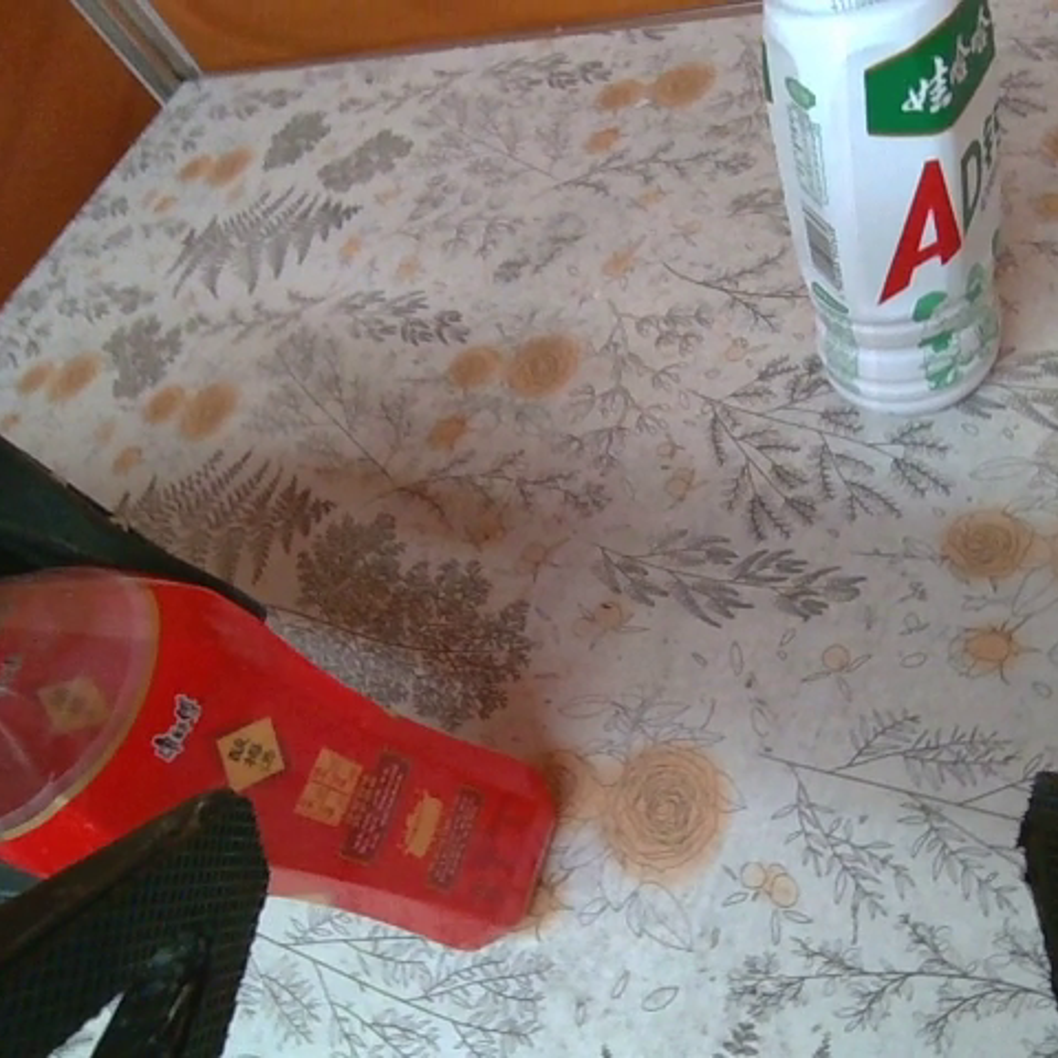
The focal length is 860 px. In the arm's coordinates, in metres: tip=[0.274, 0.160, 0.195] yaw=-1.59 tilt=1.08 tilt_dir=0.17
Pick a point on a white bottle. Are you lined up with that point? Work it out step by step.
White bottle: pixel (878, 87)
Going straight down, the gripper lands at: (860, 984)
Offset right in the picture ≈ 0.052 m
Offset up in the picture ≈ 0.187 m
Picture right, in the arm's axes = (cos(yaw), sin(yaw)) = (cos(-1.59), sin(-1.59)) = (-0.019, -1.000)
Picture up, in the arm's axes = (-sin(yaw), cos(yaw)) = (1.000, -0.019)
Move = offset right × picture right + offset up × picture up = 0.052 × (-0.019, -1.000) + 0.187 × (1.000, -0.019) = (0.186, -0.056) m
Goal = tip + move = (0.274, 0.160) + (0.186, -0.056) = (0.460, 0.104) m
Distance to move = √(0.186² + (-0.056)²) = 0.194 m
Lined up (within 0.02 m)? 0.194 ≥ 0.02, so no
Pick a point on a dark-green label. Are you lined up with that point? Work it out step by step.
Dark-green label: pixel (922, 87)
Going straight down, the gripper lands at: (860, 984)
Offset right in the picture ≈ 0.062 m
Offset up in the picture ≈ 0.186 m
Picture right, in the arm's axes = (cos(yaw), sin(yaw)) = (cos(-1.59), sin(-1.59)) = (-0.019, -1.000)
Picture up, in the arm's axes = (-sin(yaw), cos(yaw)) = (1.000, -0.019)
Move = offset right × picture right + offset up × picture up = 0.062 × (-0.019, -1.000) + 0.186 × (1.000, -0.019) = (0.185, -0.066) m
Goal = tip + move = (0.274, 0.160) + (0.185, -0.066) = (0.459, 0.094) m
Distance to move = √(0.185² + (-0.066)²) = 0.196 m
Lined up (within 0.02 m)? 0.196 ≥ 0.02, so no
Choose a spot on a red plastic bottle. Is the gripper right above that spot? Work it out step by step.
Red plastic bottle: pixel (89, 695)
Going straight down, the gripper lands at: (860, 984)
Offset right in the picture ≈ -0.104 m
Offset up in the picture ≈ 0.033 m
Picture right, in the arm's axes = (cos(yaw), sin(yaw)) = (cos(-1.59), sin(-1.59)) = (-0.019, -1.000)
Picture up, in the arm's axes = (-sin(yaw), cos(yaw)) = (1.000, -0.019)
Move = offset right × picture right + offset up × picture up = -0.104 × (-0.019, -1.000) + 0.033 × (1.000, -0.019) = (0.035, 0.103) m
Goal = tip + move = (0.274, 0.160) + (0.035, 0.103) = (0.309, 0.263) m
Distance to move = √(0.035² + 0.103²) = 0.109 m
Lined up (within 0.02 m)? 0.109 ≥ 0.02, so no
